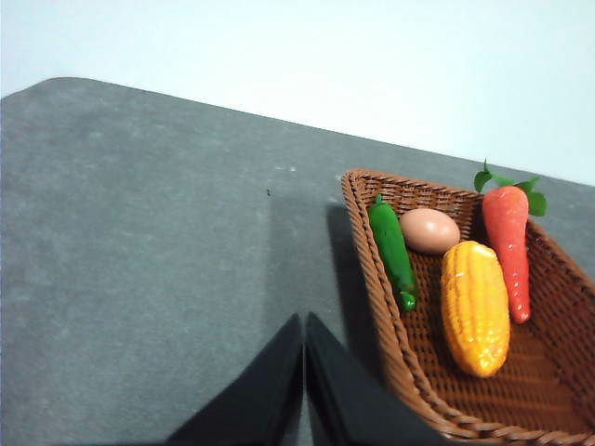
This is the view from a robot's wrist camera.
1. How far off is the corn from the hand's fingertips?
Approx. 8.0 inches
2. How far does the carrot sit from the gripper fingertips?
Approx. 12.6 inches
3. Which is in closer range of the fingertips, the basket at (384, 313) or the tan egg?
The basket
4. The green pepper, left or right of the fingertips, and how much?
Right 2.9 inches
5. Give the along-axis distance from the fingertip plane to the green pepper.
Approx. 8.7 inches
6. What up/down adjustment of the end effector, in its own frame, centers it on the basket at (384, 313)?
Down 2.5 inches
